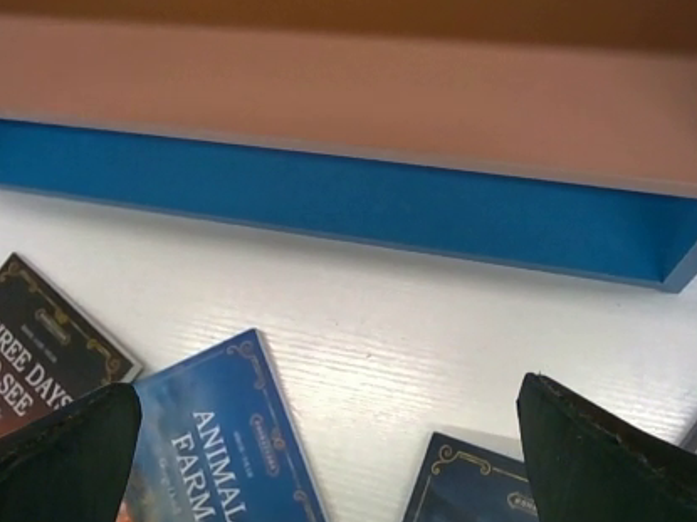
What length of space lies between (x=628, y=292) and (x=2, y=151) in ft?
1.490

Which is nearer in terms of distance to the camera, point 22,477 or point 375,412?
point 22,477

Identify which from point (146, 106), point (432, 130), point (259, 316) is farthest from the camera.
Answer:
point (259, 316)

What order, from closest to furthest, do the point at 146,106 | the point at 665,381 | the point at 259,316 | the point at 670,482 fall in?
the point at 670,482, the point at 146,106, the point at 665,381, the point at 259,316

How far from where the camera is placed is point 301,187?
444 mm

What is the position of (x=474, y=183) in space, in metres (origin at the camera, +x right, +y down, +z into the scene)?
(0.078, -0.048, 0.417)

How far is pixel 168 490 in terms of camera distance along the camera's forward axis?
1.304 ft

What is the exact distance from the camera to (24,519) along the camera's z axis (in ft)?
0.311

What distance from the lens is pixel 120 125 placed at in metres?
0.329

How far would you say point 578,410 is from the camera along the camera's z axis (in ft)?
0.380

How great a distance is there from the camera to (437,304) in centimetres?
40.5

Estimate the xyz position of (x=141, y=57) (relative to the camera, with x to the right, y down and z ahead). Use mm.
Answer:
(-102, -100, 334)

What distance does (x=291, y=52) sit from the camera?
1.031 feet

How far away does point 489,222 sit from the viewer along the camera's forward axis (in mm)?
407

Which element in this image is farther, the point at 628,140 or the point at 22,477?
the point at 628,140

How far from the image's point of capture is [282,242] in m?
0.443

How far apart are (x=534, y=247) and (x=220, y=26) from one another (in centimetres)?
21.3

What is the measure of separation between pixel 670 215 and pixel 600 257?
4.5 centimetres

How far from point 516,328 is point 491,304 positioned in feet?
0.068

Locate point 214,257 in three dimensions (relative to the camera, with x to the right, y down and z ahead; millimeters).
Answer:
(-91, -2, 450)

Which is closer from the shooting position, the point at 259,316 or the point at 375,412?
the point at 375,412

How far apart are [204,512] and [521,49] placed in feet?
1.006

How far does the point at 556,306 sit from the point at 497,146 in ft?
0.483
